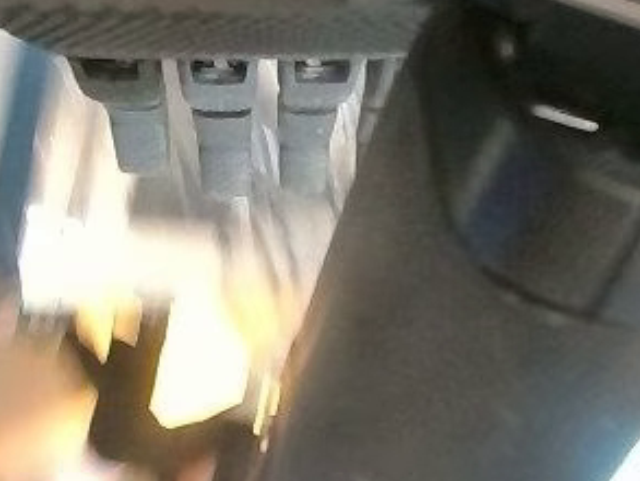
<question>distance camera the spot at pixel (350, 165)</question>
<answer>The camera is 0.142 m from the spot at pixel (350, 165).</answer>
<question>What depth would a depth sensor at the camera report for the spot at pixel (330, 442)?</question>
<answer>I'd estimate 0.073 m.</answer>
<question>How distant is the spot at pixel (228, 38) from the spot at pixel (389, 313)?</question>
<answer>About 0.035 m apart.</answer>
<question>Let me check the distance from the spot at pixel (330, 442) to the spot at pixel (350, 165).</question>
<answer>~0.079 m</answer>
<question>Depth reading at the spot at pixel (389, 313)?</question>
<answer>Approximately 0.062 m.</answer>
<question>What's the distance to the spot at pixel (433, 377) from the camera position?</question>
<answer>It's roughly 0.062 m from the lens.</answer>
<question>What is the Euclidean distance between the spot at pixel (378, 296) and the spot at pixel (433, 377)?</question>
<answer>Estimated: 0.009 m.</answer>
